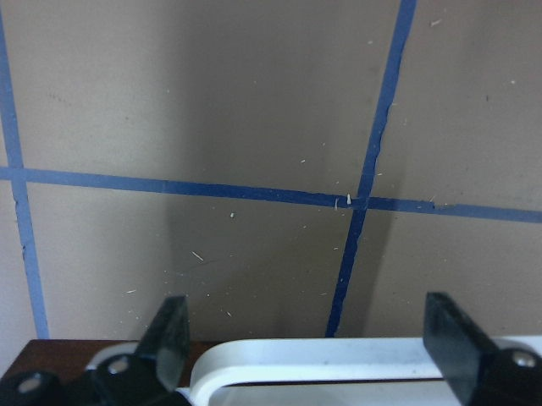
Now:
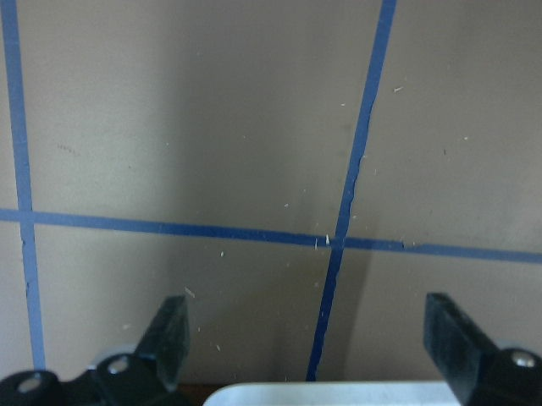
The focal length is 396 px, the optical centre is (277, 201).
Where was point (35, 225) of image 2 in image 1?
[28, 183]
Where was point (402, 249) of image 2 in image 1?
[433, 210]
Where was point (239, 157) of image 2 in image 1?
[249, 106]
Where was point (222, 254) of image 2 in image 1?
[232, 215]
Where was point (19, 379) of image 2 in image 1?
on the gripper
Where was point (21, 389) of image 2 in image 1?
on the gripper
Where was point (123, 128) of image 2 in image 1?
[117, 73]
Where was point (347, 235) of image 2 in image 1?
[371, 194]
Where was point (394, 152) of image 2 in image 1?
[427, 99]
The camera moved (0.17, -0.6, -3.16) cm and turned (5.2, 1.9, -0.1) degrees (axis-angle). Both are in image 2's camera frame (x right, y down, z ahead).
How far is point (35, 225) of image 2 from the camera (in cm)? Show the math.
In image 1: (28, 183)
Lens distortion: small
Without the rotation = (28, 183) rotated by (-5.2, -1.9, 0.1) degrees = (9, 219)
Disparity in x = 9 - 35 = -26 px
Pixels from centre = 9 - 277 = -268 px
Depth = (focal length * move right - pixels from centre * move ahead) / disparity = (396 * 0.17 - (-268) * (-3.16)) / (-26) = (67.32 - 846.88) / (-26) = -779.56 / (-26) = 30.0 cm
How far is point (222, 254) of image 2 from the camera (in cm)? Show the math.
In image 1: (232, 215)
Lens distortion: small
Without the rotation = (232, 215) rotated by (-5.2, -1.9, 0.1) degrees = (218, 251)
Disparity in x = 218 - 222 = -4 px, too small to triangulate
Depth by eye ≈ 31.7 cm
